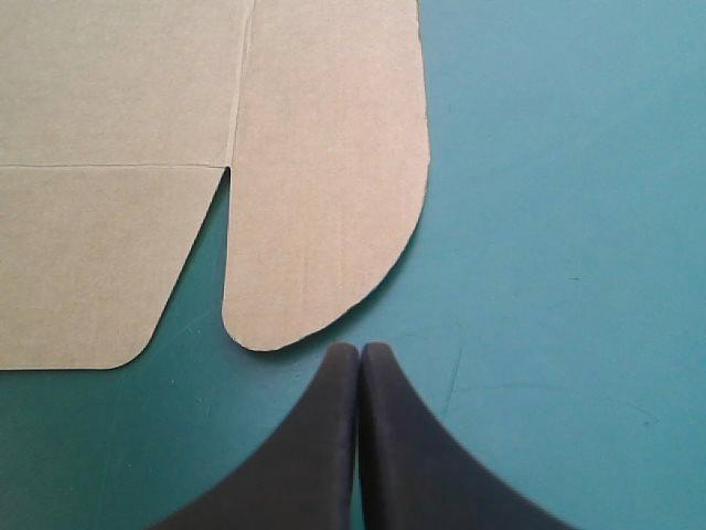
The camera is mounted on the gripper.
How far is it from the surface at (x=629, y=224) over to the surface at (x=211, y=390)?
around 7.8 inches
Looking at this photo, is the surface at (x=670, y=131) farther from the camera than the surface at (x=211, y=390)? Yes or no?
yes
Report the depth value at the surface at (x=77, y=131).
around 11.0 inches
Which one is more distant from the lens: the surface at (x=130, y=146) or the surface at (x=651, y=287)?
the surface at (x=130, y=146)
